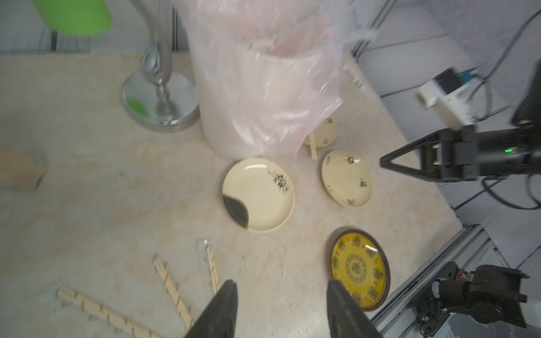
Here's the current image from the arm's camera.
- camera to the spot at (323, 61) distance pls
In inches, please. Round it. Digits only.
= 10
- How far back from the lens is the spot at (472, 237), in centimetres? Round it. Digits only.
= 56
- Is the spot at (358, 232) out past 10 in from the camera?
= Yes.
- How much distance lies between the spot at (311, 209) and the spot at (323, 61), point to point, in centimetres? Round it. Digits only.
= 28
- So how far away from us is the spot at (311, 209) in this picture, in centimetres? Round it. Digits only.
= 43
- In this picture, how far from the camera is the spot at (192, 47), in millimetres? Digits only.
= 192
